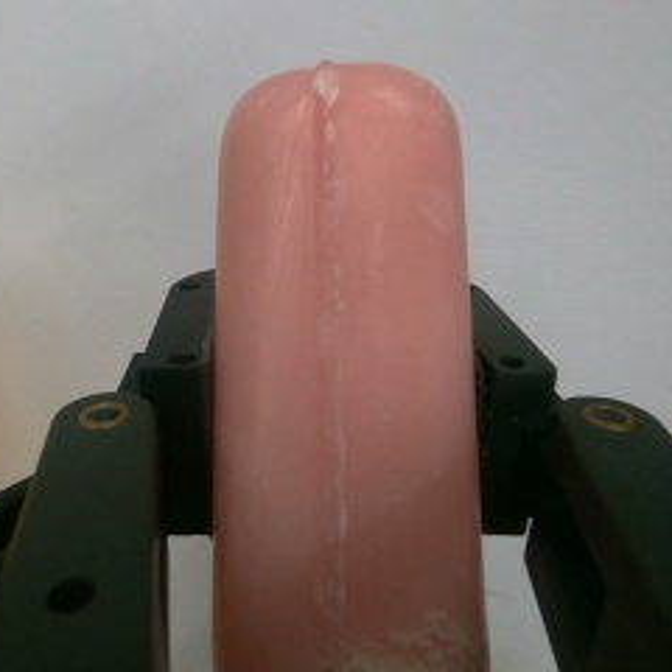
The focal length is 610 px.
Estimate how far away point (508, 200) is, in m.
0.202
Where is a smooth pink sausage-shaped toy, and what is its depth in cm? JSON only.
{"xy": [345, 516], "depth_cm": 7.1}
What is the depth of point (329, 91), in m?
0.080
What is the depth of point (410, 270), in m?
0.077
